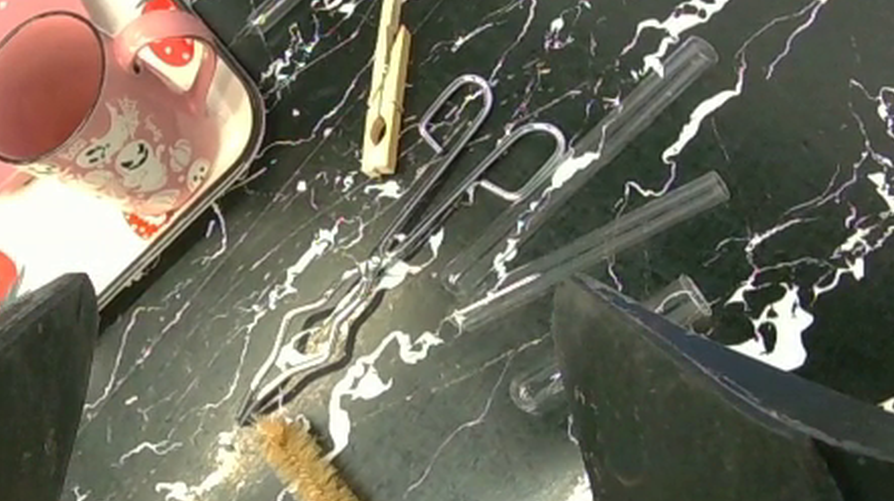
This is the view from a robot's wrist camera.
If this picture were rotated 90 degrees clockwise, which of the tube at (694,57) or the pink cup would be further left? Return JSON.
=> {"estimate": "the pink cup"}
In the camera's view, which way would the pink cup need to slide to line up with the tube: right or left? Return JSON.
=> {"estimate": "right"}
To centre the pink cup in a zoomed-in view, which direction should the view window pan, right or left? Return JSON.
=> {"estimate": "left"}
